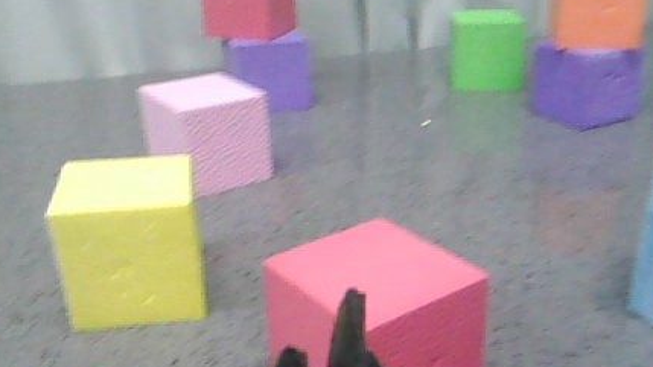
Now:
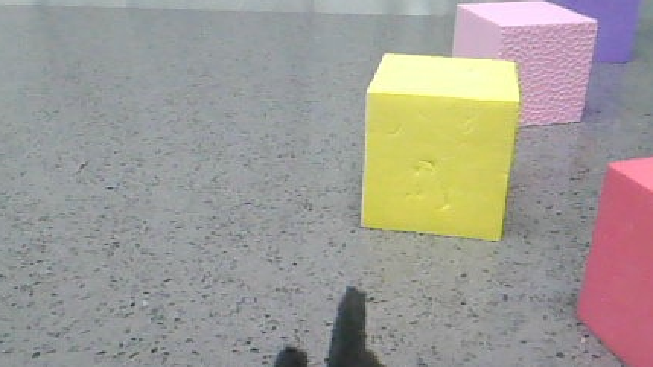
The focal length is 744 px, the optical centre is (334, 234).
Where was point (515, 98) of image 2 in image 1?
[187, 199]
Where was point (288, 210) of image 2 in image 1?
out of view
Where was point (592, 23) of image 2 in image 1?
[262, 95]
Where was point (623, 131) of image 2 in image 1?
[307, 183]
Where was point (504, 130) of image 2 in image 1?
[185, 226]
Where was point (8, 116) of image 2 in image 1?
out of view
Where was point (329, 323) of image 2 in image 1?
out of view
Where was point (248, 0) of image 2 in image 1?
out of view
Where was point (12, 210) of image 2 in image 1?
out of view
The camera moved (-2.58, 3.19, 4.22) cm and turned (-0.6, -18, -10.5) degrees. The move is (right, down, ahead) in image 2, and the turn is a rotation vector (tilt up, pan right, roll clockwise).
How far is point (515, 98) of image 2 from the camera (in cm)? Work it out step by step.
Match in image 1: (187, 199)
Lens distortion: small
With the camera's turn undone = (187, 199) rotated by (0.6, 18, 10.5) degrees = (431, 187)
Parallax in y = 187 - 98 = 89 px
Pixels from centre = 187 - 234 = -47 px
Depth = (focal length * move down - pixels from centre * move ahead) / parallax = (744 * 3.19 - (-47) * 4.22) / 89 = (2373.36 - (-198.34)) / 89 = 2571.7 / 89 = 28.9 cm
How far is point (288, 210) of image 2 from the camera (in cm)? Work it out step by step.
Match in image 1: out of view, so can't triangulate
Depth by eye ≈ 34.1 cm
